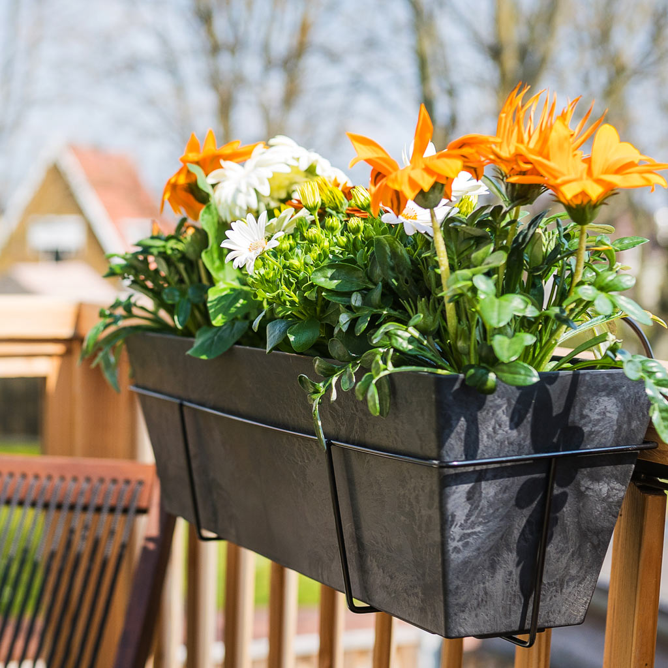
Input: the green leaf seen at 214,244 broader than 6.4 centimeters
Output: No.
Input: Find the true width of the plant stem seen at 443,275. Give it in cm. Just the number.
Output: 0.6
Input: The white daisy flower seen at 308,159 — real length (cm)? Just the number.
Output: 8.6
